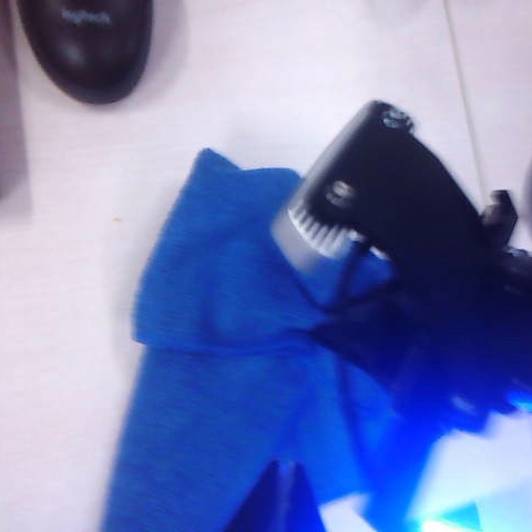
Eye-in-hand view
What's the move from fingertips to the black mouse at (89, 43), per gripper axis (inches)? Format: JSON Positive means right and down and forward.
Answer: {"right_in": -4.3, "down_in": -2.2, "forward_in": 7.8}
